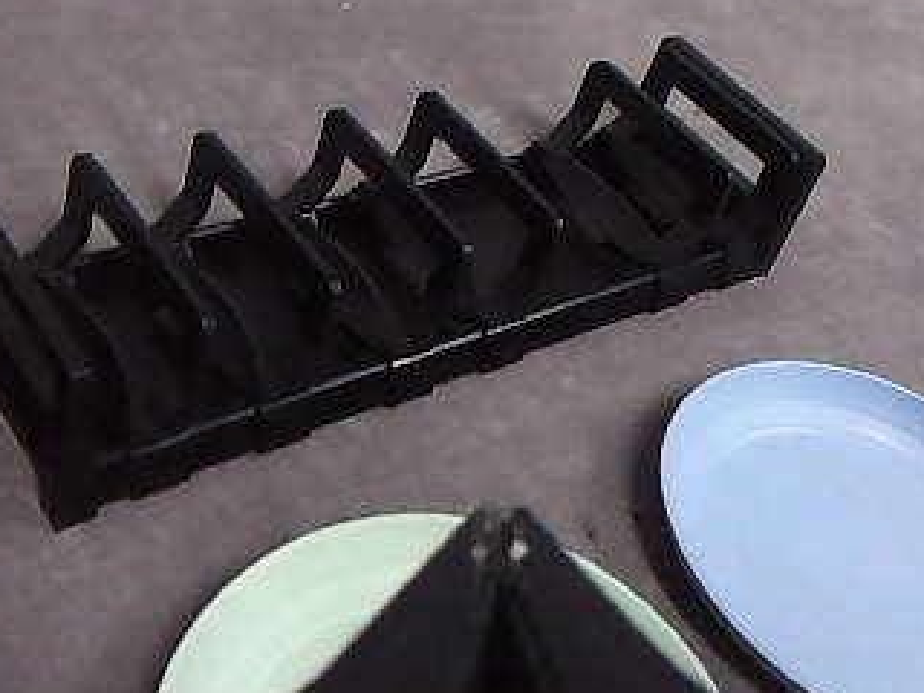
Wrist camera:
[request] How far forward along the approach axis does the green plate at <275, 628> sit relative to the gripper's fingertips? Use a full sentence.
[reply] The gripper's remaining advance to be level with the green plate at <275, 628> is 267 millimeters.
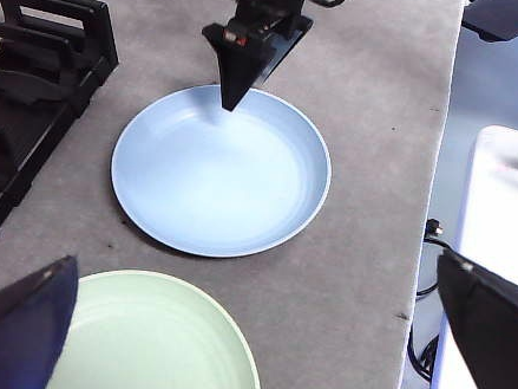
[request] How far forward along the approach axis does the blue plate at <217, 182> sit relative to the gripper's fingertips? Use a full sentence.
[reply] The gripper's remaining advance to be level with the blue plate at <217, 182> is 350 millimeters.
